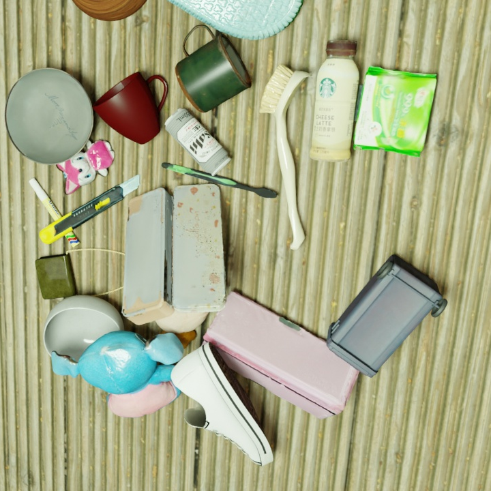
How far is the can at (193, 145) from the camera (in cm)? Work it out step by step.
Edges: (172, 114), (222, 168)
Actual span parallel to the image plane ~ 11.1 cm
Span in the image = sqrt((222 - 172)**2 + (168 - 114)**2) = 74 px
Focal length ~ 630 px
Depth = focal length * actual span / span in the image = 630 * 11.1 / 74 = 94.5 cm
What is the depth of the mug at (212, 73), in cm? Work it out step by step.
Edges: (189, 31), (230, 99)
Actual span parallel to the image plane ~ 11.2 cm
Span in the image = sqrt((230 - 189)**2 + (99 - 31)**2) = 79 px
Depth = focal length * actual span / span in the image = 630 * 11.2 / 79 = 89.3 cm
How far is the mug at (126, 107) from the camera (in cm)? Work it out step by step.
Edges: (163, 77), (112, 129)
Actual span parallel to the image plane ~ 10.9 cm
Span in the image = sqrt((163 - 112)**2 + (129 - 77)**2) = 73 px
Depth = focal length * actual span / span in the image = 630 * 10.9 / 73 = 94.1 cm
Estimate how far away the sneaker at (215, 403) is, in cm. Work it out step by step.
Edges: (195, 349), (263, 465)
Actual span parallel to the image plane ~ 20.8 cm
Span in the image = sqrt((263 - 195)**2 + (465 - 349)**2) = 134 px
Depth = focal length * actual span / span in the image = 630 * 20.8 / 134 = 97.8 cm
